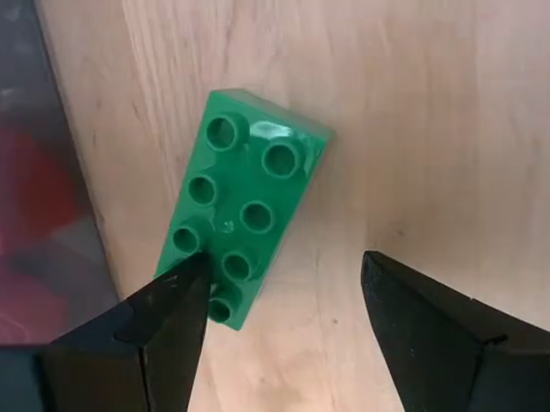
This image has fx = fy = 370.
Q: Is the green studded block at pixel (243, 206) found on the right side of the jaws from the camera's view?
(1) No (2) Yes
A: (1) No
